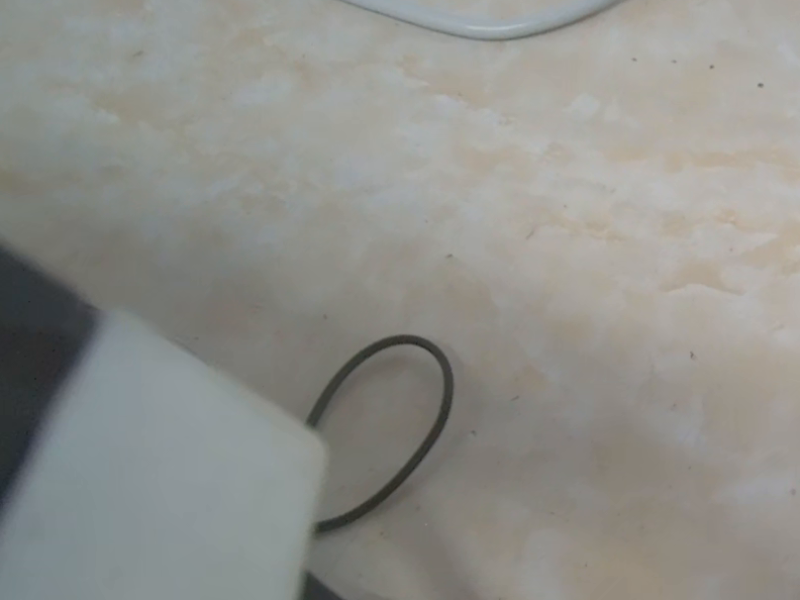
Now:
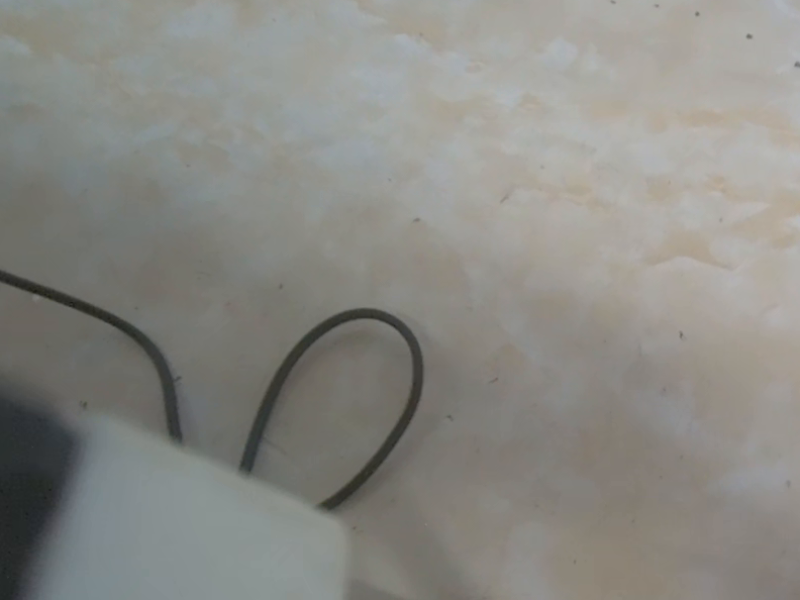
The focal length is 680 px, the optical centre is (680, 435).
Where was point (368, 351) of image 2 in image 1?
[402, 373]
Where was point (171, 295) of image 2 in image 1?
[228, 326]
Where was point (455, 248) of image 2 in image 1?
[483, 280]
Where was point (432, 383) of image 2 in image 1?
[460, 400]
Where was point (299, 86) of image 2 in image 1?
[349, 142]
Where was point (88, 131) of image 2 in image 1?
[164, 186]
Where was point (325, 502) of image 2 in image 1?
[357, 508]
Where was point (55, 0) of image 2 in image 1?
[143, 77]
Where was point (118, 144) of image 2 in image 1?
[190, 197]
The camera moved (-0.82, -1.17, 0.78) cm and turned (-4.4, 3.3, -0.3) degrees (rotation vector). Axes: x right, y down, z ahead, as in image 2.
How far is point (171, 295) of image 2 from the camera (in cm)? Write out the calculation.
Same point in image 1: (228, 326)
Lens distortion: small, but non-square pixels can throw off triangulation
Depth by eye ~ 19.8 cm
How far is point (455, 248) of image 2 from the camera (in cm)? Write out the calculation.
Same point in image 1: (483, 280)
Lens distortion: small, but non-square pixels can throw off triangulation
Depth by eye ~ 20.6 cm
